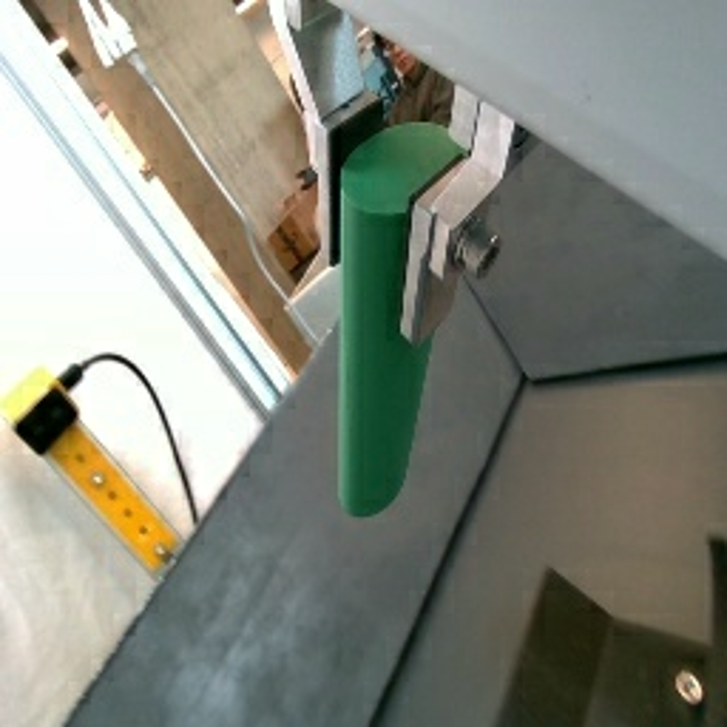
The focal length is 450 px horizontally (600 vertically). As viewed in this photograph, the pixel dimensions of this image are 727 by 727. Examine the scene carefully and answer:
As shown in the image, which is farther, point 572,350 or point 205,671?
point 572,350

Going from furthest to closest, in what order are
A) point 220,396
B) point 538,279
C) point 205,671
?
point 220,396
point 538,279
point 205,671

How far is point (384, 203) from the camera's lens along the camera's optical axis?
118 millimetres

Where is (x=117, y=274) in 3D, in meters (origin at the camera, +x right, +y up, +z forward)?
(-0.260, 0.076, 0.485)

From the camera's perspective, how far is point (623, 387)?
0.37m

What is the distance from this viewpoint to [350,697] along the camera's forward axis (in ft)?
1.13

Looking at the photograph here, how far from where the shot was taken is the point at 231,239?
2.91 m

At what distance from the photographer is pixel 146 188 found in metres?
0.48

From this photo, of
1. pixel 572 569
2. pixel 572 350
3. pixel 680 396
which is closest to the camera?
pixel 572 569

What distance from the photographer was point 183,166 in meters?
2.89

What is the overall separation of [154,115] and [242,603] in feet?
9.98

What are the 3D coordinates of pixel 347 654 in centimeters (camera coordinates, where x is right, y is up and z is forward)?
(-0.6, -17.5, 35.8)

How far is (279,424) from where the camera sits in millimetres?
466

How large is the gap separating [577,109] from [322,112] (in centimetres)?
7.6

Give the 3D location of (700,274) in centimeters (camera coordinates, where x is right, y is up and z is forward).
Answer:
(25.9, 5.2, 33.1)

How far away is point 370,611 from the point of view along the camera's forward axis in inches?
14.66

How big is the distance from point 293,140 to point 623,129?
3.29m

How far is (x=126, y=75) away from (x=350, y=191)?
131.51 inches

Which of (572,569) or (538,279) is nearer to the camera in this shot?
(572,569)

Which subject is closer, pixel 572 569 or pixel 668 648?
pixel 668 648

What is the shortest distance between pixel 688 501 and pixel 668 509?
12mm

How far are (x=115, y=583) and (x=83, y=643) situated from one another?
48mm

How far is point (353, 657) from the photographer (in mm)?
357
